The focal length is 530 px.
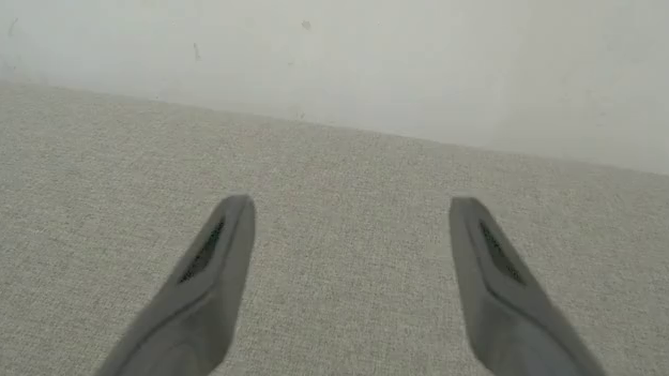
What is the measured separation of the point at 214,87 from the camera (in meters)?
0.610

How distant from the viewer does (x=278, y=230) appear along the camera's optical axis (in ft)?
1.089

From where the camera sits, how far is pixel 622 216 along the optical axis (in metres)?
0.384

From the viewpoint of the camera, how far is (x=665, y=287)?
12.88 inches

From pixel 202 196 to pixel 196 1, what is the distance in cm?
28.7

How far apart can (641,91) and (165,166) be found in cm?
45.9

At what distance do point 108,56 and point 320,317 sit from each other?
475 mm

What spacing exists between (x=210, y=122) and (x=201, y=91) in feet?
0.607

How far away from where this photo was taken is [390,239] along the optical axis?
33.4 cm

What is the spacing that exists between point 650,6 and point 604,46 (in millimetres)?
52

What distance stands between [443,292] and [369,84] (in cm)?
31.8

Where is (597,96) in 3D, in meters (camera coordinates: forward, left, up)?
(0.527, -0.271, 0.093)

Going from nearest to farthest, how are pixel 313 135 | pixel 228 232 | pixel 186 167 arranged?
pixel 228 232, pixel 186 167, pixel 313 135

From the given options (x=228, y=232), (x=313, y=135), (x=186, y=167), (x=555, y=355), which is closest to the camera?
(x=555, y=355)

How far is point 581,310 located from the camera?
30.3 cm

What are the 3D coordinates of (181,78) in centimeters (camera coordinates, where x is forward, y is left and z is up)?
(61.2, 17.8, 12.7)

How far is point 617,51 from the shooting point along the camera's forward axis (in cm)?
49.4

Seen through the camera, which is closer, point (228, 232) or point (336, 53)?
point (228, 232)

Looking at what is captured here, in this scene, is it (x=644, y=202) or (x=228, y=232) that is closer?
(x=228, y=232)

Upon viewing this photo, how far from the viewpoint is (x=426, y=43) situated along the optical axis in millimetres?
527

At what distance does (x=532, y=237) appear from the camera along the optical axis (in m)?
0.350

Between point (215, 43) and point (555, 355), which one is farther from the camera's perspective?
point (215, 43)

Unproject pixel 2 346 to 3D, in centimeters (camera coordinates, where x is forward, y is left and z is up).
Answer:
(25.4, 15.4, -7.3)
